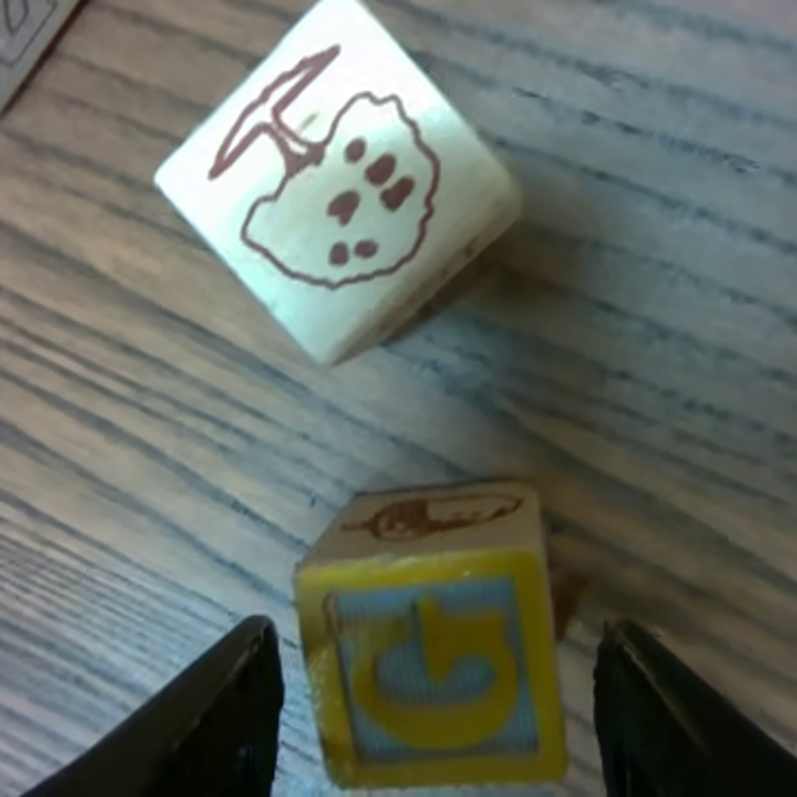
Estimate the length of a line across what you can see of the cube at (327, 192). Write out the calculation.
Real span ≈ 3.0 cm
Endpoints: (238, 274), (439, 91)
Apparent span = sqrt((439 - 238)^2 + (274 - 91)^2) = 272 px
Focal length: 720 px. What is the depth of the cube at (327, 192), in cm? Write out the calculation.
Depth = focal length * real span / apparent span = 720 * 3.0 / 272 = 7.9 cm
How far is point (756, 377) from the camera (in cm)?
10.5
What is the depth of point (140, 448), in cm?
11.8
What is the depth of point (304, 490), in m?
0.115
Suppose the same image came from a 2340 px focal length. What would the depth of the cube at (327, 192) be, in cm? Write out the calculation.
Depth = focal length * real span / apparent span = 2340 * 3.0 / 272 = 25.8 cm
